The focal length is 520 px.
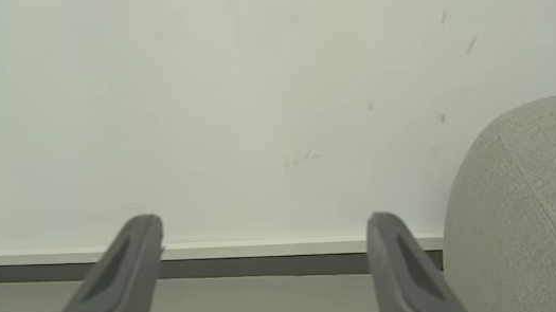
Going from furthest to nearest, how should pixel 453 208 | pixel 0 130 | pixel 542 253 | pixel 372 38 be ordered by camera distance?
pixel 0 130 → pixel 372 38 → pixel 453 208 → pixel 542 253

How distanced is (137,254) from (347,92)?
1.961 ft

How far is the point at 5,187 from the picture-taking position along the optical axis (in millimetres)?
805

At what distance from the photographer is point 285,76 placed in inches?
26.59

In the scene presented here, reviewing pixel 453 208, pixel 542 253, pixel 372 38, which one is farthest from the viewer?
pixel 372 38

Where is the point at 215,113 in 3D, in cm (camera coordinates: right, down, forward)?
(-8.5, -5.7, 70.9)

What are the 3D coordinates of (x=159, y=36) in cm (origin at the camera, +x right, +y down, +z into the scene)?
(-15.1, -15.2, 67.3)

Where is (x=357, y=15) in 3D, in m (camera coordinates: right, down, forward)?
(0.097, -0.168, 0.633)

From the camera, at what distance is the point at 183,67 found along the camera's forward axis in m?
0.686

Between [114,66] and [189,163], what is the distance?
0.542ft

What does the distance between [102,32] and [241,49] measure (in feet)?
0.605

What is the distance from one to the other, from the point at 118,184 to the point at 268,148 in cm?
24.3

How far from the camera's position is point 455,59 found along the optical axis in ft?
2.100

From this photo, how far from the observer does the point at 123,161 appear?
2.486 ft

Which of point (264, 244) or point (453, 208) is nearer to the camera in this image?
point (453, 208)

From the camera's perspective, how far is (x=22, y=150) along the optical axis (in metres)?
0.770

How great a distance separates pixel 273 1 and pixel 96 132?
0.316 meters

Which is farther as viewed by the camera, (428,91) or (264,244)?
(264,244)

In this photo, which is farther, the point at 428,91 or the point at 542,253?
the point at 428,91

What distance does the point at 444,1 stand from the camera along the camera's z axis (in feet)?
2.012

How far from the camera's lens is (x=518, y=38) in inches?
24.43

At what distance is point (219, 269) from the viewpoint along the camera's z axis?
2.707ft

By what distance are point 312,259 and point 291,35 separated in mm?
346
